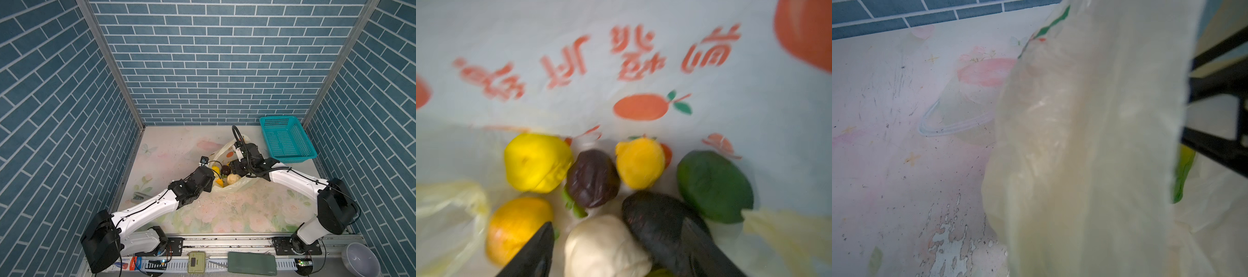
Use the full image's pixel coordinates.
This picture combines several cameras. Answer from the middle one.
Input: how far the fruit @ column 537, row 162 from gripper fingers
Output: 11.1 cm.
